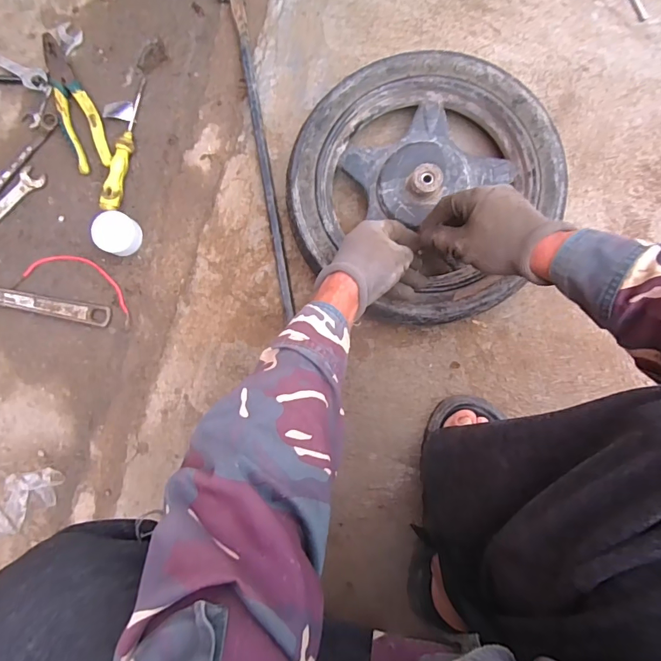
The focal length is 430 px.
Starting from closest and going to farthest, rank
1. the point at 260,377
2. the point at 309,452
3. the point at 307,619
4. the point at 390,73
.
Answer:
the point at 307,619 < the point at 309,452 < the point at 260,377 < the point at 390,73

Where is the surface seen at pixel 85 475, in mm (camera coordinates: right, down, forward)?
(-357, 210, 614)

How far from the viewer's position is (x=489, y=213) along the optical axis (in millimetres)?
413

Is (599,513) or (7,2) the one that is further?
(7,2)

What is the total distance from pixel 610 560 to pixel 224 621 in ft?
0.659

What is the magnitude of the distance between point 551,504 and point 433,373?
300 millimetres

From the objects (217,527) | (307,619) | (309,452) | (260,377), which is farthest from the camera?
(260,377)

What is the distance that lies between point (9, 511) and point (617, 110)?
1.005 metres

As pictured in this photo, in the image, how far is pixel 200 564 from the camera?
0.764 feet

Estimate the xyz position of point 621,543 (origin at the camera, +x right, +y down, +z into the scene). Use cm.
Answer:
(14.7, 10.7, 23.6)

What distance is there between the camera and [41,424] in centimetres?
60.1

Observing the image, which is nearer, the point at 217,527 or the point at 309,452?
the point at 217,527

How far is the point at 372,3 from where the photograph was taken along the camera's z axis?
1.932ft

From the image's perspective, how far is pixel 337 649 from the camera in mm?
387

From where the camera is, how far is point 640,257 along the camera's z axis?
1.126 feet

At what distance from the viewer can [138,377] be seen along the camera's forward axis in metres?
0.619

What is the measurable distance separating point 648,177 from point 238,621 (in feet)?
2.291

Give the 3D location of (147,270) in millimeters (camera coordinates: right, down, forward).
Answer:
(-272, -89, 614)

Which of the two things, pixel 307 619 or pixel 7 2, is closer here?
pixel 307 619

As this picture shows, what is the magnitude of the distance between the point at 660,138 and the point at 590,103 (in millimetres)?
104

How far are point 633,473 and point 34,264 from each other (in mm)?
701

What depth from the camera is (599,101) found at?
1.925 feet

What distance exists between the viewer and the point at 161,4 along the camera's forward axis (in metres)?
0.595
